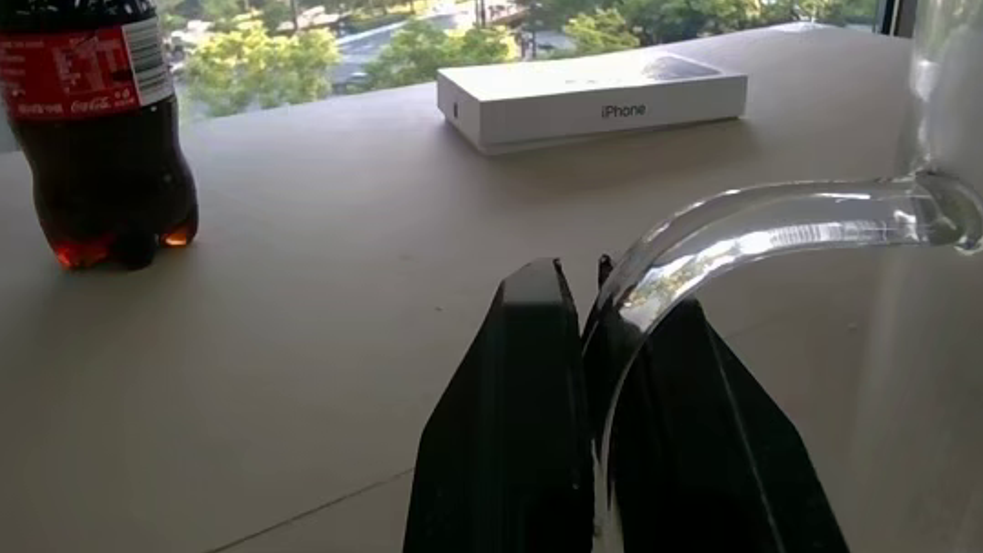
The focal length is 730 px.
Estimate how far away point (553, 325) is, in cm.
7.3
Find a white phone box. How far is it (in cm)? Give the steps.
Position in the image: (588, 95)
Edges: (441, 114), (746, 81)
Size in the image = sqrt((746 - 441)^2 + (114 - 81)^2) = 307 px
True size ≈ 18.9 cm
Distance = focal length * true size / size in the image = 730 * 18.9 / 307 = 44.9 cm
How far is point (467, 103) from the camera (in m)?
0.42
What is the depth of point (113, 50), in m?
0.25
